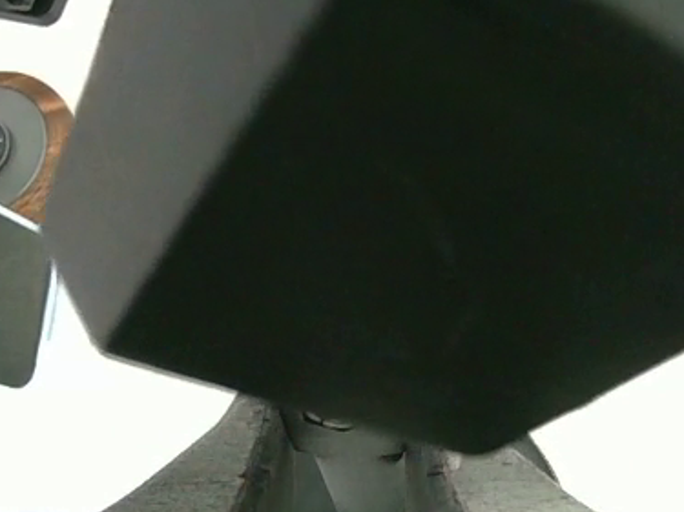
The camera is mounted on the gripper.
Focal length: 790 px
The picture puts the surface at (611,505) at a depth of 30.9 cm.
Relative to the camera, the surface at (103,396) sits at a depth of 35.9 cm.
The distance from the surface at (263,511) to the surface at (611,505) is 26.9 cm.
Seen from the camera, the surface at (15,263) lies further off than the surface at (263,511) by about 26.1 cm.
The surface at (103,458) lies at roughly 35.1 cm from the camera.
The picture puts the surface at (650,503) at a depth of 30.7 cm.
